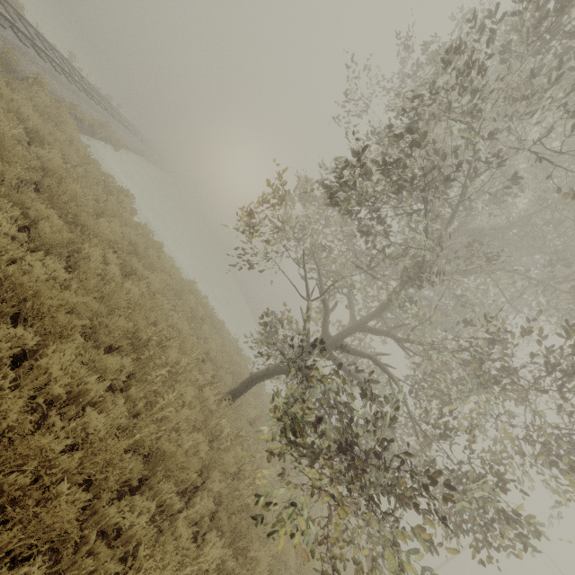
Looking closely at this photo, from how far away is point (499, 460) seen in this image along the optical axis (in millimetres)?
5734

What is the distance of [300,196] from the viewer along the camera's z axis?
33.4ft

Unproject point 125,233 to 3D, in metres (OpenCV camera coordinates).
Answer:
(-5.56, -1.86, 9.86)

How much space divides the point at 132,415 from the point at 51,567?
2.46 m

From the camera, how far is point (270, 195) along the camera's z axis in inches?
226

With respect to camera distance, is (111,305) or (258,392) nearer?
(111,305)

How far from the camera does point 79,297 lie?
5348 mm

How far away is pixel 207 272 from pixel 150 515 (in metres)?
27.2

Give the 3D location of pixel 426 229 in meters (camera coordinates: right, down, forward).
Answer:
(3.19, -1.33, 6.61)

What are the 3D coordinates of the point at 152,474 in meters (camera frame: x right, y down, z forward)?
(-2.20, 3.04, 4.67)

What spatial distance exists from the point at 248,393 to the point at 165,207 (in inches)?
951

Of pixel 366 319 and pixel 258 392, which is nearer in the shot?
pixel 366 319

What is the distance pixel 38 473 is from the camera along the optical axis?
3.19 metres

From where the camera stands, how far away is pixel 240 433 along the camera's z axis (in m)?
8.48

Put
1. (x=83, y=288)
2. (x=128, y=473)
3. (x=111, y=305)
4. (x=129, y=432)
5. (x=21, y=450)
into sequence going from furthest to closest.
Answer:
(x=111, y=305)
(x=83, y=288)
(x=129, y=432)
(x=128, y=473)
(x=21, y=450)

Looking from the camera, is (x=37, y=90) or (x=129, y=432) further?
(x=37, y=90)

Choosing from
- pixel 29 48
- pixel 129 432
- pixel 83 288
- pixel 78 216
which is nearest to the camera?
pixel 129 432

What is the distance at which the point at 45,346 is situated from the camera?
4.14 meters

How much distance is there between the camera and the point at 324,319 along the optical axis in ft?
31.3

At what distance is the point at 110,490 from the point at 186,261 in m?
18.5
